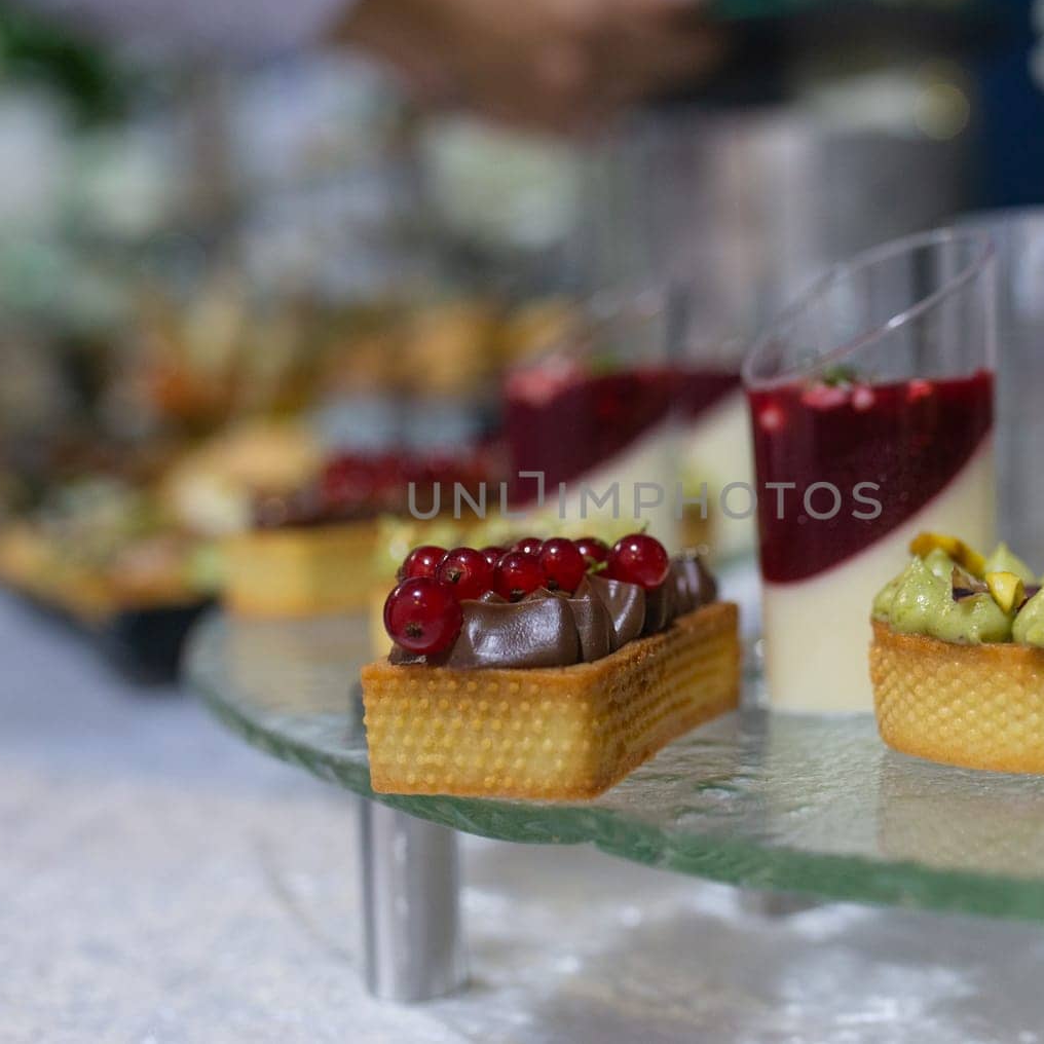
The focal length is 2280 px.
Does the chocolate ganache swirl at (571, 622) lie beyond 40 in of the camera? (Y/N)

N

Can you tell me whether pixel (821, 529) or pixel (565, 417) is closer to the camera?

The closer one is pixel (821, 529).

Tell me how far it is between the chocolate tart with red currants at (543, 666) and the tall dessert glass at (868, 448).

Looks like 3.7 in.

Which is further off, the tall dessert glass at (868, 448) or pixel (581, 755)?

The tall dessert glass at (868, 448) is further.

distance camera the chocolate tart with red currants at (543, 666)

16.3 in from the camera.

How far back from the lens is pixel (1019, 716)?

About 16.2 in.

